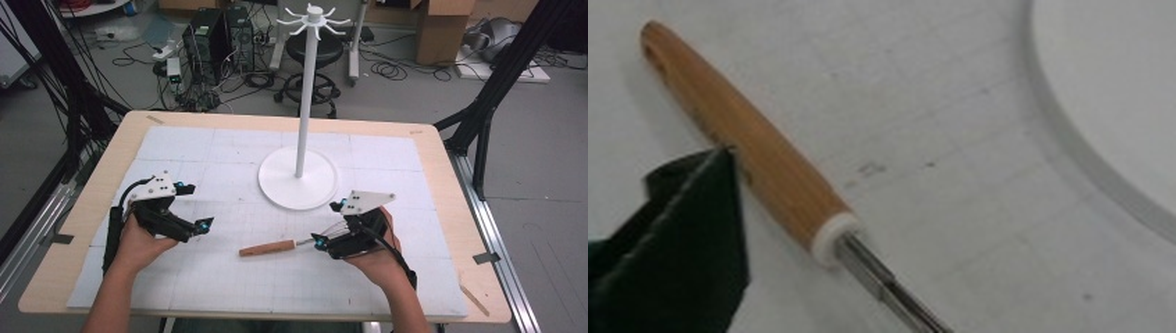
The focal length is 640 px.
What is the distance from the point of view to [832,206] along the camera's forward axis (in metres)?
0.186

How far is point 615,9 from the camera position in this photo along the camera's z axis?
0.903 feet

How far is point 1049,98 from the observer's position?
230 millimetres

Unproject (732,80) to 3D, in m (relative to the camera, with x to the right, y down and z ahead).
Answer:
(-0.057, -0.033, 0.249)

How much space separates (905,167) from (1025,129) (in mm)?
47

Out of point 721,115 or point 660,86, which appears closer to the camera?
point 721,115

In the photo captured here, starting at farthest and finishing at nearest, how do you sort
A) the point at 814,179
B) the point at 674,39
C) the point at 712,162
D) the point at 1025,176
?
the point at 674,39 → the point at 1025,176 → the point at 814,179 → the point at 712,162

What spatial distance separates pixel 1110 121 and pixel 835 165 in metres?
0.098

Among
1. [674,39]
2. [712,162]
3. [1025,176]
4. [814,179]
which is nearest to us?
[712,162]

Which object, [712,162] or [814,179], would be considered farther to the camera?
[814,179]

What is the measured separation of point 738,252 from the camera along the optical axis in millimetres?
103

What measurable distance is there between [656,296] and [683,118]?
171 mm

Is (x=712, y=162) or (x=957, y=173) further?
(x=957, y=173)

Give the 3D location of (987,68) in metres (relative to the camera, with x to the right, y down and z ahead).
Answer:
(0.042, -0.039, 0.249)

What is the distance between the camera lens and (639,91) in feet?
0.809

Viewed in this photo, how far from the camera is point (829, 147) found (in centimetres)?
22.9

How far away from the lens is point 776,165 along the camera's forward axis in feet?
0.650

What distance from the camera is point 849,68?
9.89 inches

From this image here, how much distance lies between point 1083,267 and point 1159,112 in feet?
0.216

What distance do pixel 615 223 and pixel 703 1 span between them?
0.360ft

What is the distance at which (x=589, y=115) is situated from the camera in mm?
241

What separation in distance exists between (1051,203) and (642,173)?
0.461ft

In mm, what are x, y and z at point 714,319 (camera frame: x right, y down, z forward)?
(-23, 22, 92)
